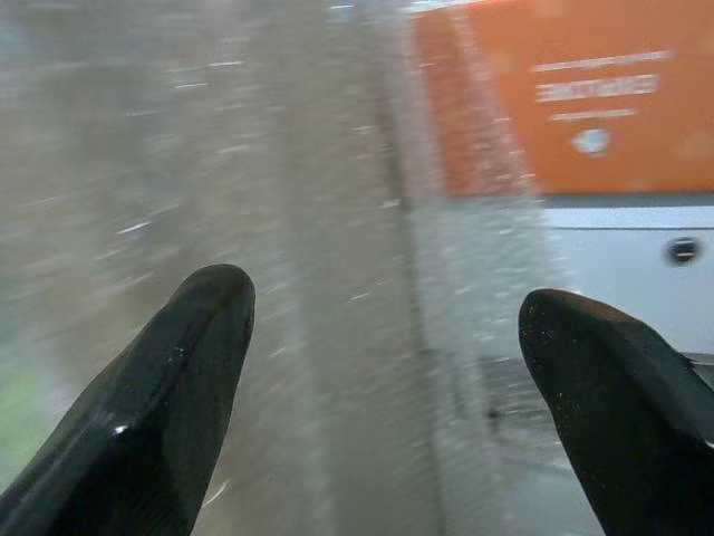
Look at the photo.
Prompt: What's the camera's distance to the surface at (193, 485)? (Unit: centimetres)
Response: 6.9 cm

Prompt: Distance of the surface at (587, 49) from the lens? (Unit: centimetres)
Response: 27.8 cm

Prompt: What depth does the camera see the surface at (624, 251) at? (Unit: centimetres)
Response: 33.8 cm

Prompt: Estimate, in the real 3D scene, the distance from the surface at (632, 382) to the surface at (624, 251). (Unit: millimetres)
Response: 318 mm

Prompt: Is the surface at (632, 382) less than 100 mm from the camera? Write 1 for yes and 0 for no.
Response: 1

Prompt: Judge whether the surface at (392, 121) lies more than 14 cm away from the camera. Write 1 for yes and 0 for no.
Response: 1

